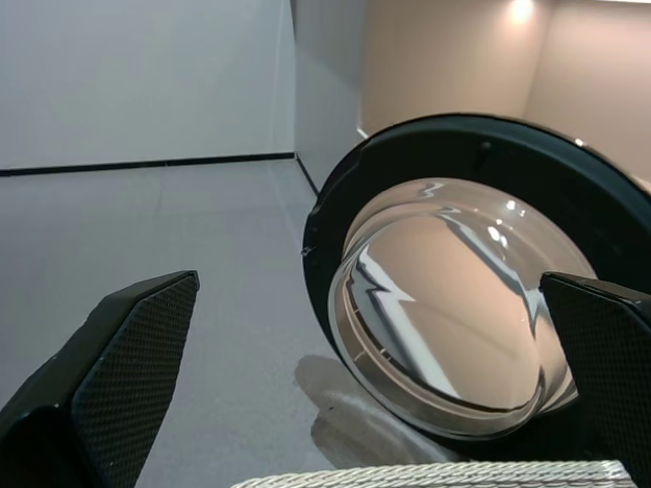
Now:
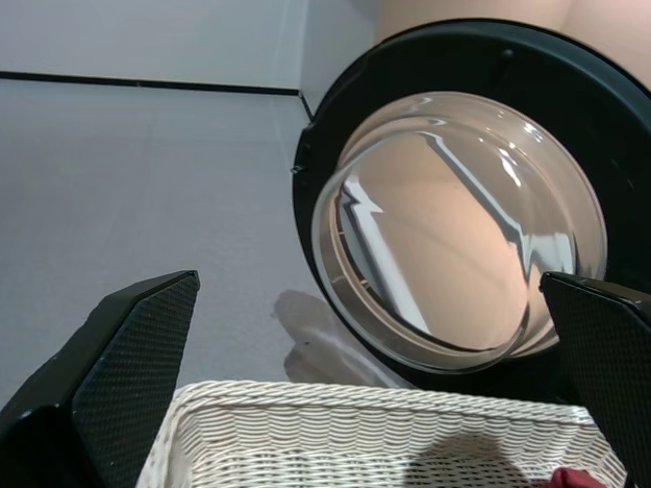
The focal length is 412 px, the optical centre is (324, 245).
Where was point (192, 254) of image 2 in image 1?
[209, 327]
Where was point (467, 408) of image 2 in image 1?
[499, 476]
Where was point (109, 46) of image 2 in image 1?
[114, 135]
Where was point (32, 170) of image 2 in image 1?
[50, 263]
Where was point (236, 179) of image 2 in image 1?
[244, 249]
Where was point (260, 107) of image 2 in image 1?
[259, 174]
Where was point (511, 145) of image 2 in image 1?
[498, 221]
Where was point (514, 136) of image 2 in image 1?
[500, 213]
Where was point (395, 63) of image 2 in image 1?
[386, 156]
